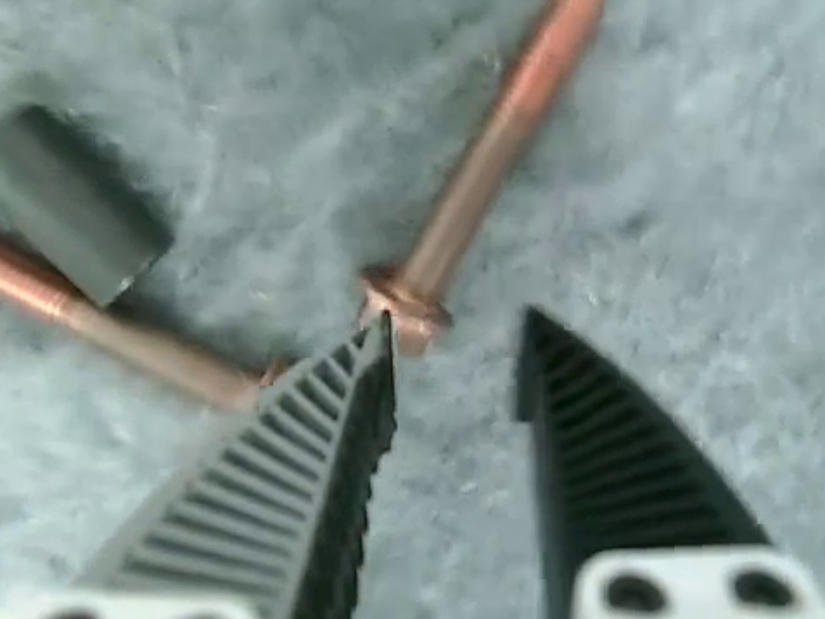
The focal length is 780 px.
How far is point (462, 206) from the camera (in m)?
0.140
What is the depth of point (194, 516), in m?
0.086
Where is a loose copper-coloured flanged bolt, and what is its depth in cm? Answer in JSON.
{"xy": [492, 159], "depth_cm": 13.8}
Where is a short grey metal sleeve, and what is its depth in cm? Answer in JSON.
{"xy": [57, 197], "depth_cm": 13.9}
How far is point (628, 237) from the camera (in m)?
0.143
